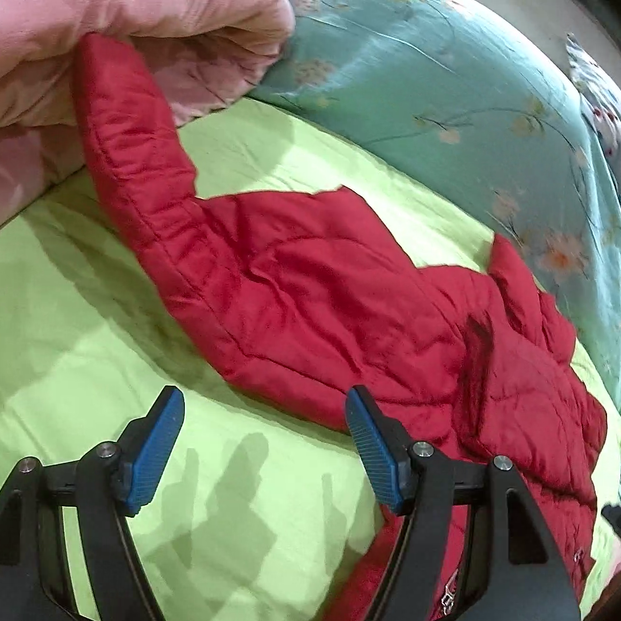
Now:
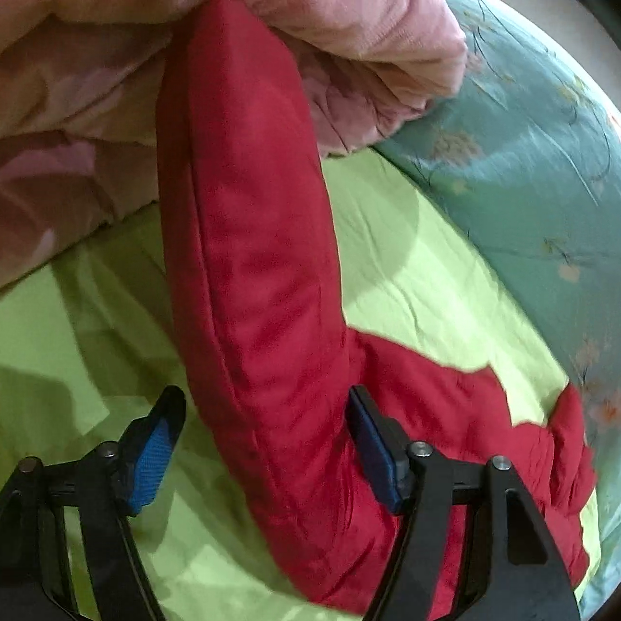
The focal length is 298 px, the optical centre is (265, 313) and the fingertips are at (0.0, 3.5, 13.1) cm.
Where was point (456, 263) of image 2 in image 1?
[335, 156]
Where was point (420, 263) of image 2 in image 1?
[297, 160]
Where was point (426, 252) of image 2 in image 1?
[303, 153]
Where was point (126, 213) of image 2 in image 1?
[66, 175]
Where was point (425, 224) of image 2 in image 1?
[301, 136]
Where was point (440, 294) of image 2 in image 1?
[319, 176]
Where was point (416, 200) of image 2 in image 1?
[290, 122]
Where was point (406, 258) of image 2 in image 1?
[280, 158]
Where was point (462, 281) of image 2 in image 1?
[345, 168]
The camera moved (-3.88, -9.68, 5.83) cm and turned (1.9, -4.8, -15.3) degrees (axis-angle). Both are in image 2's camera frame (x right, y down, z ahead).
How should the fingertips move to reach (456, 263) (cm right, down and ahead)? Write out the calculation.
Match in image 1: (335, 156)
Lens distortion: too large to triangulate
Depth by eye ~ 25.9 cm
Right of the camera ~ 19.7 cm
Down from the camera ~ -5.2 cm
From the fingertips = (right, down, depth) - fingertips = (19.7, -5.2, 25.9) - (0.0, 3.5, 13.1) = (19.7, -8.7, 12.8) cm
Is that point where the fingertips would close? no
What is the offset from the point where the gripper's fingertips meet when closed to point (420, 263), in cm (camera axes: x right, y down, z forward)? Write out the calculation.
Match in image 1: (297, 160)
Lens distortion: too large to triangulate
Depth by eye ~ 24.2 cm
Right of the camera ~ 14.2 cm
Down from the camera ~ -4.6 cm
From the fingertips = (right, down, depth) - fingertips = (14.2, -4.6, 24.2) - (0.0, 3.5, 13.1) = (14.2, -8.1, 11.1) cm
Is that point where the fingertips would close? no
